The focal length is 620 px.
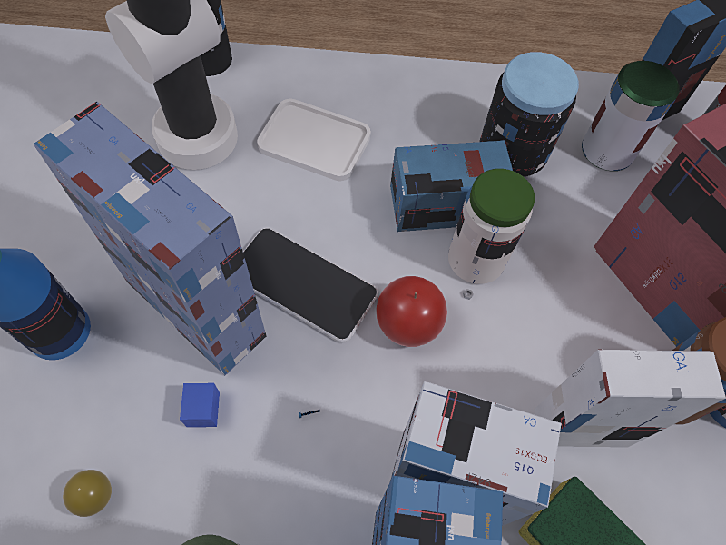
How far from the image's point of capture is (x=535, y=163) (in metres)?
0.726

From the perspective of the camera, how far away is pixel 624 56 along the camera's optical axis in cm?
190.5

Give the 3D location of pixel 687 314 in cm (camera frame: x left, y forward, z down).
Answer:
(-32.5, 62.1, 4.2)

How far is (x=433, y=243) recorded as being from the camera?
0.706m

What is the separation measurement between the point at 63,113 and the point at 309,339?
17.14 inches

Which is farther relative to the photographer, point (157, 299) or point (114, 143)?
point (157, 299)

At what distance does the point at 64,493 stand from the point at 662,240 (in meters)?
0.600

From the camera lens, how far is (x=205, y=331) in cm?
52.4

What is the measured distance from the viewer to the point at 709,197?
533 mm

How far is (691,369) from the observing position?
0.462m

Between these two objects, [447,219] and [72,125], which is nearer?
[72,125]

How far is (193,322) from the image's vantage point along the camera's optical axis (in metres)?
0.513

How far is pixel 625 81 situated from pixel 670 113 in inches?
6.75

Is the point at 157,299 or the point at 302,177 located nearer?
the point at 157,299

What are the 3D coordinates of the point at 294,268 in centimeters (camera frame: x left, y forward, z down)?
(7.5, 67.6, -0.4)

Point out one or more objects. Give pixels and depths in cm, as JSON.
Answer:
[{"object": "box", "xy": [159, 232], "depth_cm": 43.0}, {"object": "can", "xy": [630, 114], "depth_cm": 67.6}, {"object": "block", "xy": [200, 405], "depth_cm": 58.0}, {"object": "tray", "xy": [314, 139], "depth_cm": 76.5}]

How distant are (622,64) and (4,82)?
5.610 feet

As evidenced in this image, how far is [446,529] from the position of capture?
377 millimetres
